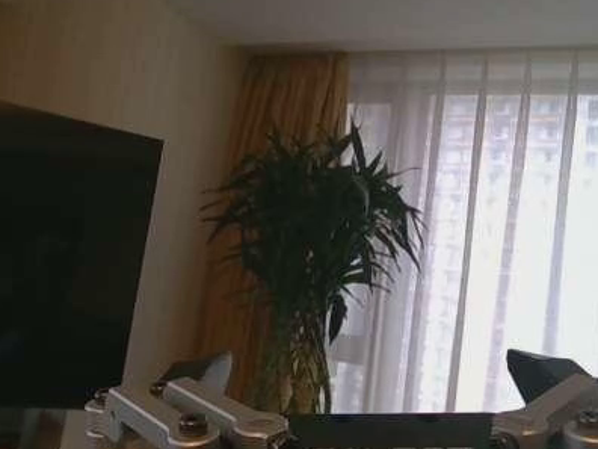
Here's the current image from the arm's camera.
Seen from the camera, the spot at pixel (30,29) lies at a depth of 2.5m.
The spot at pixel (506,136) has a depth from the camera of 2.5m.
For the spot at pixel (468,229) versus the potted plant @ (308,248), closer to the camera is the potted plant @ (308,248).
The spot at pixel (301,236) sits 1.9m from the camera.
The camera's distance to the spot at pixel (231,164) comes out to 2.8m.
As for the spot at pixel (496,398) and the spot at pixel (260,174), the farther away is the spot at pixel (496,398).
